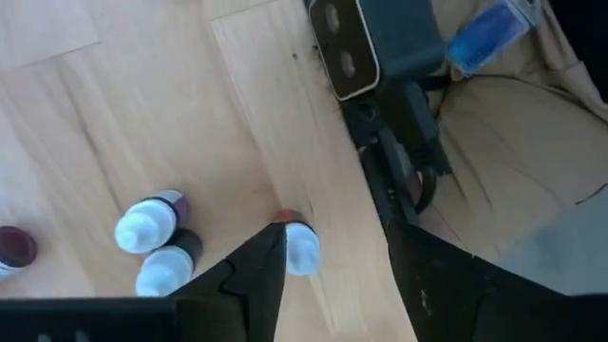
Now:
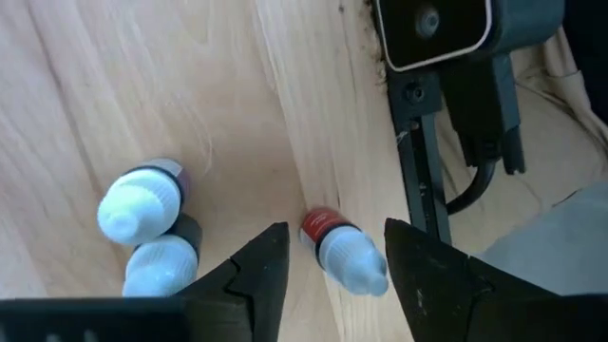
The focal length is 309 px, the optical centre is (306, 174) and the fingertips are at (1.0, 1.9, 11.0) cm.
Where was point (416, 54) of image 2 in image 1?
[348, 88]
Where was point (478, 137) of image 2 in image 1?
[412, 147]
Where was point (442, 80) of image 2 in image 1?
[377, 103]
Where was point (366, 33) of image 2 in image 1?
[317, 72]
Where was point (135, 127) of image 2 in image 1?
[146, 167]
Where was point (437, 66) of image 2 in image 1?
[366, 95]
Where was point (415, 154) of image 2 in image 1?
[377, 163]
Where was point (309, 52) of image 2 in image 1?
[272, 94]
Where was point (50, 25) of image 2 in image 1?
[83, 102]
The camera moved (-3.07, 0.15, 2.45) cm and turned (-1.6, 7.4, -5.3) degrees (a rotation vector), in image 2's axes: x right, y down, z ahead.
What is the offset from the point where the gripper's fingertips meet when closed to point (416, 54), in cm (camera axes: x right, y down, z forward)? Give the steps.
In image 1: (348, 88)
Lens distortion: small
Without the rotation = (348, 88) rotated by (1.6, -7.4, 5.3) degrees = (316, 82)
Parallax in x = 316 - 416 = -100 px
Pixels from centre = 316 - 306 = 10 px
Depth = (focal length * move right - pixels from centre * move ahead) / parallax = (309 * (-3.07) - 10 * 2.45) / (-100) = (-948.63 - 24.5) / (-100) = -973.13 / (-100) = 9.7 cm
Right of the camera = (x - centre x) * depth / focal length = (416 - 306) * 9.7 / 309 = 3.5 cm
Down from the camera = (y - centre y) * depth / focal length = (54 - 174) * 9.7 / 309 = -3.8 cm
From the fingertips = (right, down, depth) - fingertips = (3.5, -3.8, 9.7) - (1.0, 1.9, 11.0) = (2.5, -5.7, -1.3) cm
Between the fingers? no
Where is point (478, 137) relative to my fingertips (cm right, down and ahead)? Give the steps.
In image 1: (412, 147)
Lens distortion: small
Without the rotation = (412, 147) rotated by (1.6, -7.4, 5.3) degrees = (372, 147)
Parallax in x = 372 - 478 = -106 px
Pixels from centre = 372 - 306 = 66 px
Depth = (focal length * move right - pixels from centre * move ahead) / parallax = (309 * (-3.07) - 66 * 2.45) / (-106) = (-948.63 - 161.7) / (-106) = -1110.33 / (-106) = 10.5 cm
Right of the camera = (x - centre x) * depth / focal length = (478 - 306) * 10.5 / 309 = 5.8 cm
Down from the camera = (y - centre y) * depth / focal length = (137 - 174) * 10.5 / 309 = -1.3 cm
From the fingertips = (right, down, depth) - fingertips = (5.8, -1.3, 10.5) - (1.0, 1.9, 11.0) = (4.8, -3.2, -0.5) cm
Between the fingers? no
